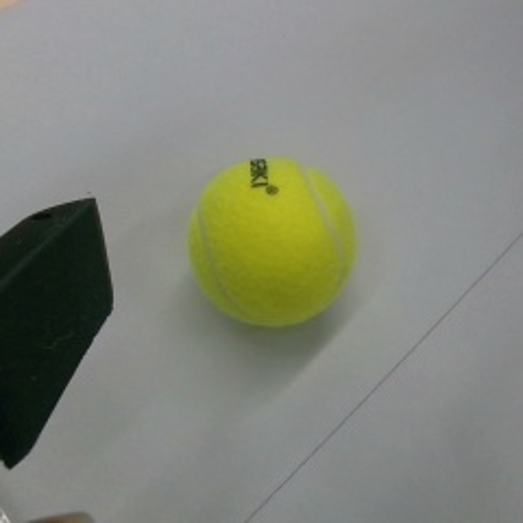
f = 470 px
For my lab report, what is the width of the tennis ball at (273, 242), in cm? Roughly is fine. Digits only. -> 6
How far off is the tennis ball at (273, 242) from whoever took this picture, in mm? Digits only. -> 159
